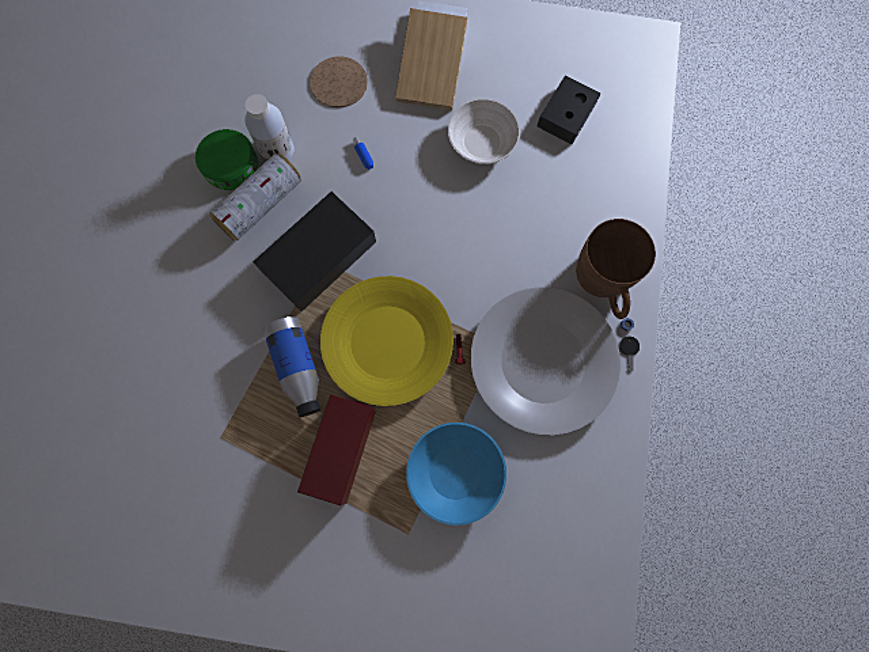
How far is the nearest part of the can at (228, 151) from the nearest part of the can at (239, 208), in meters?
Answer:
0.011 m
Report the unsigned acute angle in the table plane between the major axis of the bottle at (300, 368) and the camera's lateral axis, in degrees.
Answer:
69°
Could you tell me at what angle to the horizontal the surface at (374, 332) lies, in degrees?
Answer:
0°
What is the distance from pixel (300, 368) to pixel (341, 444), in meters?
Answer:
0.117 m
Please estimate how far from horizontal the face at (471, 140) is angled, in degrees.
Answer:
2°
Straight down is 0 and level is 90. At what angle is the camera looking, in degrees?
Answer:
14°
